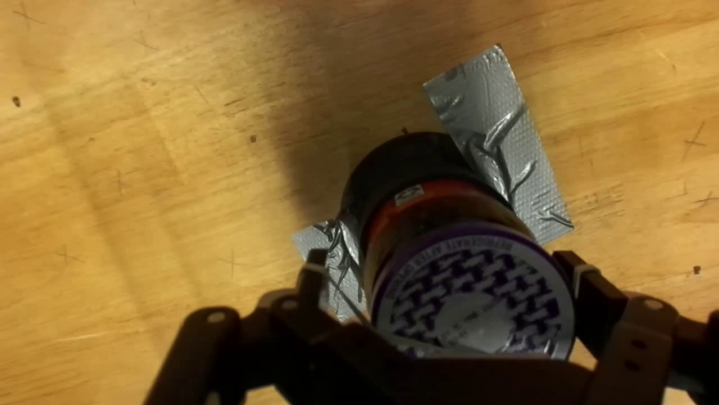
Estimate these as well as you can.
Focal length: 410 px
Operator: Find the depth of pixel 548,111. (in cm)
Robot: 24.2 cm
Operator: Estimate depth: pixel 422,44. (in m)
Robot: 0.234 m
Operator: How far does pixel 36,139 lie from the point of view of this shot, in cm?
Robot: 25.4 cm
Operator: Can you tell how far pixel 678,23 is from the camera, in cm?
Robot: 22.7 cm
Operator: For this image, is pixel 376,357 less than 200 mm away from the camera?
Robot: Yes
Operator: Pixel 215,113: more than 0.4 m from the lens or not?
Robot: No
